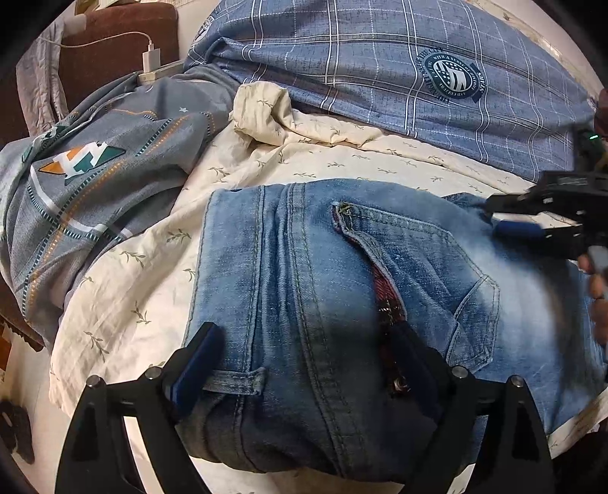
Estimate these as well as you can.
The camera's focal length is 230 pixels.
I'd like to know the distance between the cream sheet at 144,274 and the jeans at 342,274.
A) 33.5 centimeters
B) 9.3 centimeters
C) 21.8 centimeters
D) 14.2 centimeters
Answer: D) 14.2 centimeters
I'd like to know the distance between the back pocket at 425,266 and the blue checked pillow at 380,68.
A) 20.1 centimeters
B) 37.3 centimeters
C) 128.3 centimeters
D) 69.1 centimeters
Answer: B) 37.3 centimeters
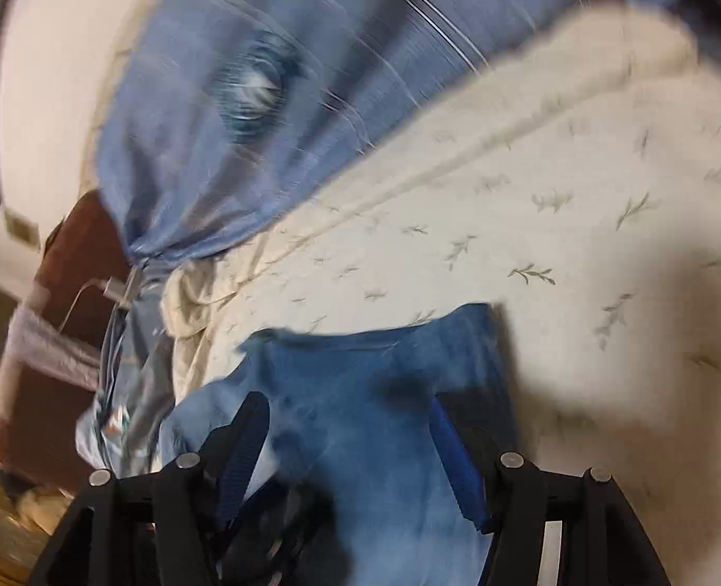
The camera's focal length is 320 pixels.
I'd like to know the distance between the bedspread at 575,235 and the spot at 589,123.
A) 42.0 centimeters
B) 19.1 centimeters
C) 8.7 centimeters
D) 4.0 centimeters
Answer: C) 8.7 centimeters
I'd like to know the distance between the spot at 499,184 and the spot at 149,300.
A) 16.1 centimeters
B) 68.8 centimeters
C) 33.3 centimeters
D) 7.8 centimeters
Answer: B) 68.8 centimeters
